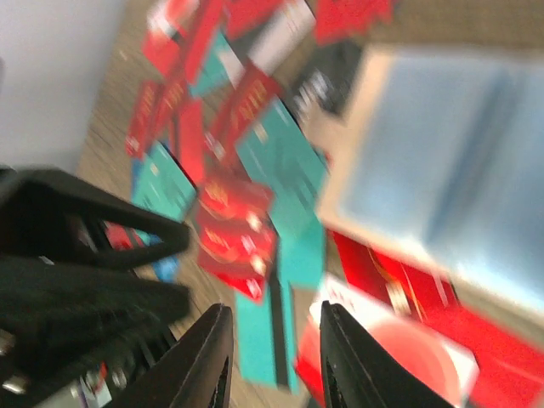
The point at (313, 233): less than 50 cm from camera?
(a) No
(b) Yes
b

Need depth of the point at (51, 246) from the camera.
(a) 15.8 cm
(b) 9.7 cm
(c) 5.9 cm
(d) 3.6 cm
a

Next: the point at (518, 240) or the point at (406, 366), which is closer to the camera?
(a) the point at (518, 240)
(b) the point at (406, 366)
a

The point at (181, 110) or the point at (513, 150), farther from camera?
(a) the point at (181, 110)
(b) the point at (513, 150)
a

